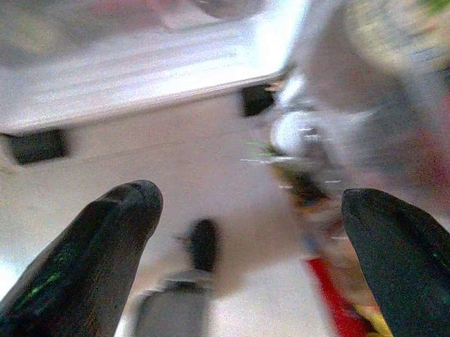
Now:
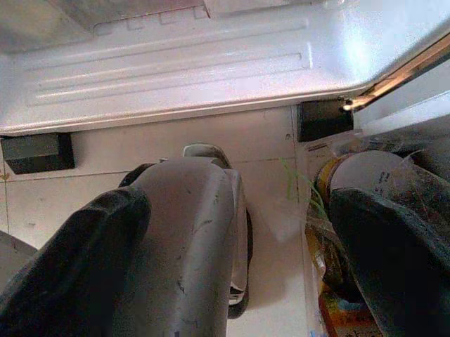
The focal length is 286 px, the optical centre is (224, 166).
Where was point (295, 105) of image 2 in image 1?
[237, 90]
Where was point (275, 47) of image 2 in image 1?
[218, 50]
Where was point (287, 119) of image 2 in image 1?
[233, 100]
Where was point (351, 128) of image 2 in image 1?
[276, 103]
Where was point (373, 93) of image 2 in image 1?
[283, 76]
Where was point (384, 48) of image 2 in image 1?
[283, 47]
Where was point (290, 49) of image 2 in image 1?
[227, 51]
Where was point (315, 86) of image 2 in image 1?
[246, 74]
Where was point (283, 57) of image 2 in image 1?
[223, 57]
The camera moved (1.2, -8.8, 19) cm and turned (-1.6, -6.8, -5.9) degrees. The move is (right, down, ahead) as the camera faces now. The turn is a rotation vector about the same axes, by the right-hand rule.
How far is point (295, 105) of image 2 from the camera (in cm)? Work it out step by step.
In image 1: (237, 90)
Lens distortion: small
With the camera's turn undone = (237, 90) rotated by (1.6, 6.8, 5.9) degrees = (280, 84)
Parallax in y = 84 − 105 = -21 px
Pixels from centre = 84 − 166 = -82 px
Depth = (focal length × move down − pixels from centre × move ahead) ÷ parallax = (286 × (-8.8) − (-82) × 19) ÷ (-21) = (-2516.8 − (-1558)) ÷ (-21) = -958.8 ÷ (-21) = 45.7 cm
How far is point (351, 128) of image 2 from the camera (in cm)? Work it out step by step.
In image 1: (276, 103)
Lens distortion: small
With the camera's turn undone = (276, 103) rotated by (1.6, 6.8, 5.9) degrees = (319, 100)
Parallax in x = 319 − 351 = -32 px
Pixels from centre = 319 − 224 = 95 px
Depth = (focal length × move right − pixels from centre × move ahead) ÷ parallax = (286 × 1.2 − 95 × 19) ÷ (-32) = (343.2 − 1805) ÷ (-32) = -1461.8 ÷ (-32) = 45.7 cm
